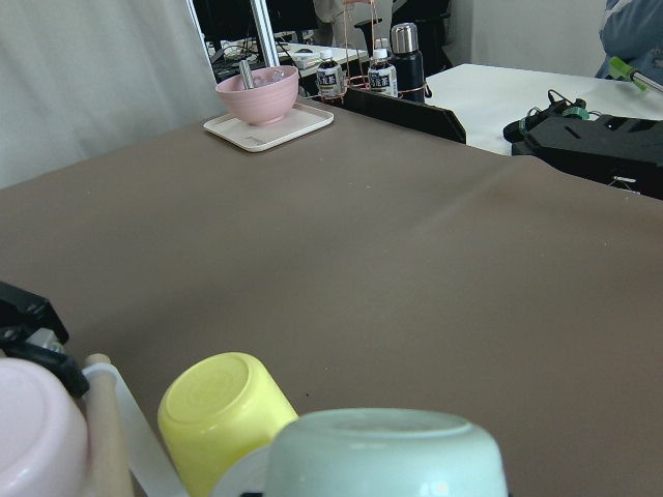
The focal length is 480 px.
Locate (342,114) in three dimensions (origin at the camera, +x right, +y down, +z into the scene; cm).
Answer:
(2.2, -30.4, 109.6)

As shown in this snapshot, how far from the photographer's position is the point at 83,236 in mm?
793

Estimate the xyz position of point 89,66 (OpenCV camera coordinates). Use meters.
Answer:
(-0.805, -0.597, 1.582)

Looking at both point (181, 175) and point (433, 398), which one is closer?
point (433, 398)

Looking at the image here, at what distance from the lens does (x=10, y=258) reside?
0.775 metres

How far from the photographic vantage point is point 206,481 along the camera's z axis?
217 millimetres

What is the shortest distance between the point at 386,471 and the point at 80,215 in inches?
36.02

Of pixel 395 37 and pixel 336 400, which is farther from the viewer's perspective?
pixel 395 37

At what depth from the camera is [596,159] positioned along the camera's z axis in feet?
2.219

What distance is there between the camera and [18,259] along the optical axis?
76.5 centimetres

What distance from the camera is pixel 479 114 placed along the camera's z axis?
1188 mm

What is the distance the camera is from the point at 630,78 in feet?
3.698

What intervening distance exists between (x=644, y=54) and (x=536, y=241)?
1.025m

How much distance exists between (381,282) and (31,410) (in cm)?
40.3

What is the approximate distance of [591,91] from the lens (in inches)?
46.72

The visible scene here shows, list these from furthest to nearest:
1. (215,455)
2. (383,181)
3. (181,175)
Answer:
(181,175)
(383,181)
(215,455)

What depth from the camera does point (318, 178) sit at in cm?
81.9

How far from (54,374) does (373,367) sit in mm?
285

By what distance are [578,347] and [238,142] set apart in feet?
2.627

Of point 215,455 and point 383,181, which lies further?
point 383,181

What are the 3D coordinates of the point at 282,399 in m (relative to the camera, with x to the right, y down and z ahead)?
(-0.026, 0.078, 0.244)

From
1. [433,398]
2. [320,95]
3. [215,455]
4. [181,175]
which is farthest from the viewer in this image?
[320,95]

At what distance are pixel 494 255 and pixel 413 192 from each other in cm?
20.0
